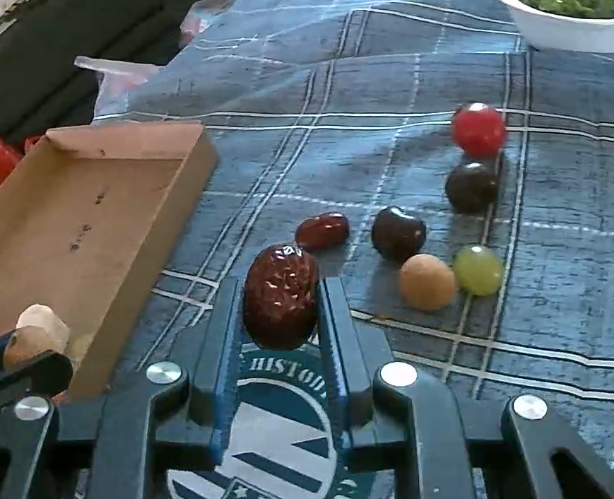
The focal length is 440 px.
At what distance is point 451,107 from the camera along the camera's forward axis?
28.0 centimetres

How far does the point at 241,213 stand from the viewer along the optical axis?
0.286 m

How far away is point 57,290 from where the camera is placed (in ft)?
0.935

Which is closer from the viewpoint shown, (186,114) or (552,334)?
(552,334)

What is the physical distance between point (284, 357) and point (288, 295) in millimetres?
102

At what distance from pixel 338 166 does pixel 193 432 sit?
0.743 feet

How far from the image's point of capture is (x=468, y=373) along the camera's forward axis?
179 mm

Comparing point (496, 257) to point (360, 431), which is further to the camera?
point (496, 257)

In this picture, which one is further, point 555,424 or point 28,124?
point 28,124

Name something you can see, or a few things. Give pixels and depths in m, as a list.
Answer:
- wrinkled dark-red date (280,306): 0.119 m

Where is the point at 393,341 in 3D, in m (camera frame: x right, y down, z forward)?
(0.041, 0.044, 0.201)

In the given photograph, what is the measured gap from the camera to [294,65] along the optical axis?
368 millimetres

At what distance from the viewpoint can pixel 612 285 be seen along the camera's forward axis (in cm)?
17.2

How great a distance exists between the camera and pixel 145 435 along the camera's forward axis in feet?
0.220

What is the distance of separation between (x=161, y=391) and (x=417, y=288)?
0.466 ft

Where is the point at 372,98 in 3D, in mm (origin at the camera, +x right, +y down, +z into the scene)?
(50, -113, 313)

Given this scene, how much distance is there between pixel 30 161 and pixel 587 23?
48.3 centimetres

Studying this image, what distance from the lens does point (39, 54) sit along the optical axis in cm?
92.7
